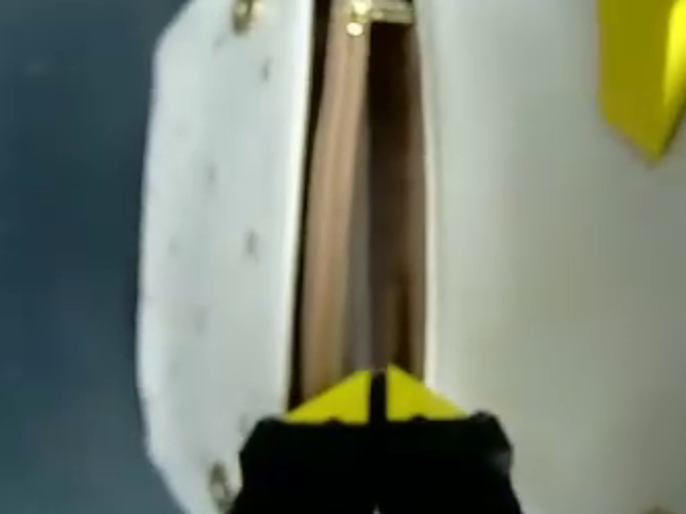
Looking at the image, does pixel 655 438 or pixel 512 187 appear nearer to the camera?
pixel 655 438

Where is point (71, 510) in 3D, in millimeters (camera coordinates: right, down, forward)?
(-145, 139, 173)

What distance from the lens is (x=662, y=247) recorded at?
0.081m

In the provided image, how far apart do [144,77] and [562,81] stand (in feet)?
0.615

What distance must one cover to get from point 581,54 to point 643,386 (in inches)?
3.35

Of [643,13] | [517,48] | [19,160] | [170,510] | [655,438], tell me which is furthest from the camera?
[170,510]

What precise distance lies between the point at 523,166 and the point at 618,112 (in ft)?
0.122

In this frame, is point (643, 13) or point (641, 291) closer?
point (643, 13)

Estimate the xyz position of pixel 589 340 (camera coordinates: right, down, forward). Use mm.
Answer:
(63, 24, 101)

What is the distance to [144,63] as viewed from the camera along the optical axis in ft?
0.623

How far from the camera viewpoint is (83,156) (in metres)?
0.180

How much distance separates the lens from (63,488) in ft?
0.565

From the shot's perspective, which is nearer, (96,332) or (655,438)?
(655,438)

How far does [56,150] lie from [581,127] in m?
0.211

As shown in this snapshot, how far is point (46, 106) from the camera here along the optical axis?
6.60 inches

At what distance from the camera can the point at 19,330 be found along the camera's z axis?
0.166 metres

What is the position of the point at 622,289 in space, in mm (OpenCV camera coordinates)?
(67, 10, 91)

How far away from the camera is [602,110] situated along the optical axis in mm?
88

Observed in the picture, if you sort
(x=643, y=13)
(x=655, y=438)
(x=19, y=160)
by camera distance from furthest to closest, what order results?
(x=19, y=160) → (x=655, y=438) → (x=643, y=13)

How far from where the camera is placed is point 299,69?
0.098 metres

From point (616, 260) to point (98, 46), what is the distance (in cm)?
23.2

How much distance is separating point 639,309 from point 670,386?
0.068 ft

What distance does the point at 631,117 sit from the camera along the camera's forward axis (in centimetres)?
8.0
